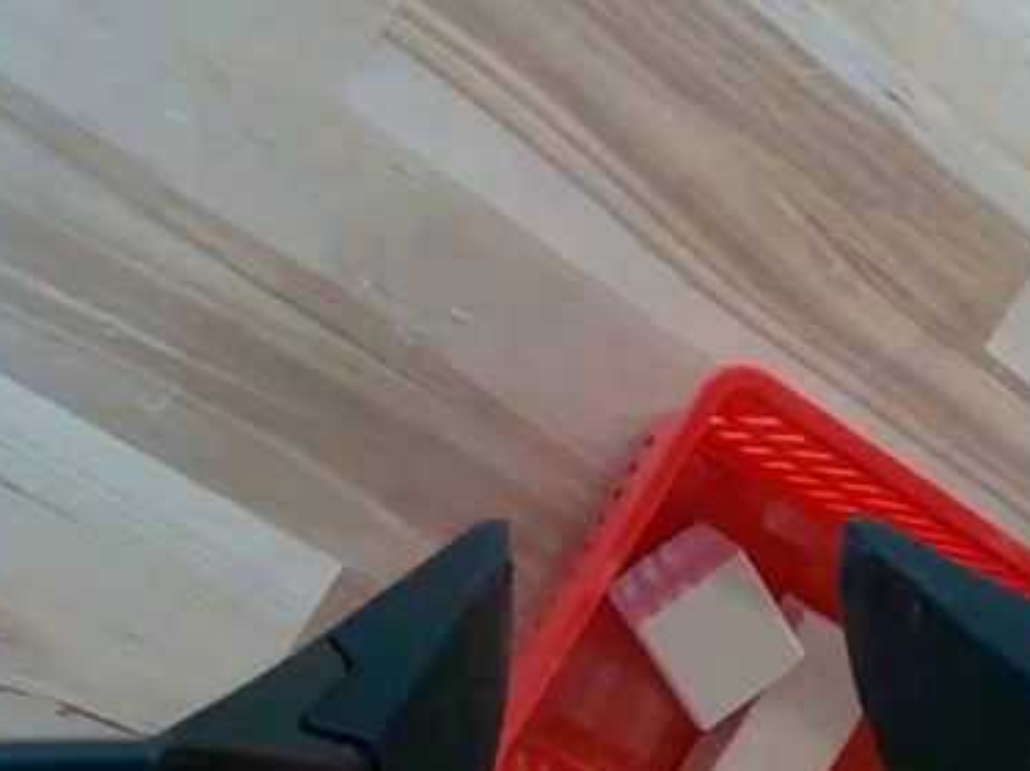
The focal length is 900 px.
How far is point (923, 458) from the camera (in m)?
0.240
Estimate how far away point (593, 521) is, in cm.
21.9
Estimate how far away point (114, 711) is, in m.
0.199
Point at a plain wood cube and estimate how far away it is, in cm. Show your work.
Location: (689, 596)
Endpoints: (658, 548), (755, 692)
Apparent size = sqrt((755 - 658)**2 + (692 - 548)**2) = 174 px
Physical size ~ 3.9 cm
Depth = focal length * physical size / apparent size = 900 * 3.9 / 174 = 20.2 cm
